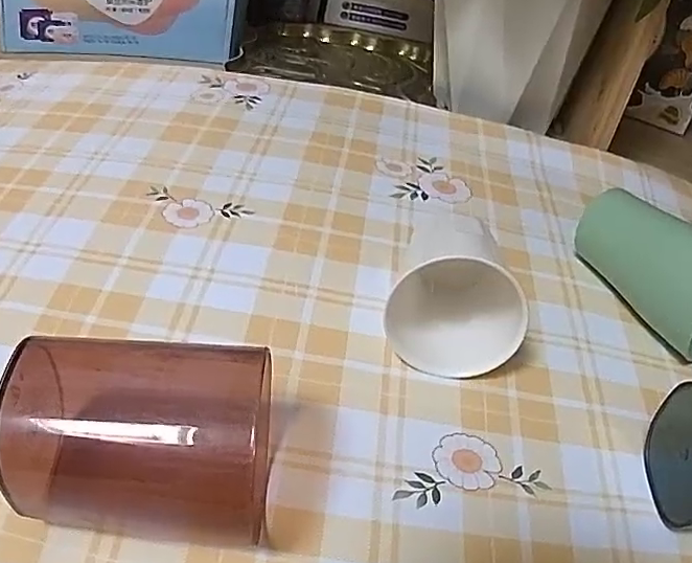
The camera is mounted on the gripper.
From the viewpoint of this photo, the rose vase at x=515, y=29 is 50 cm away.
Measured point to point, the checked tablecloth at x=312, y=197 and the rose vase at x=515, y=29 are 25 cm apart.
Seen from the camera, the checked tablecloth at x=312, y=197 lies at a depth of 41 cm.
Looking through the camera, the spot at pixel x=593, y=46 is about 54 cm away.
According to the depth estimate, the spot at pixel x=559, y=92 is 56 cm from the camera.
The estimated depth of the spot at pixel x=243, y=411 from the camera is 19 cm.
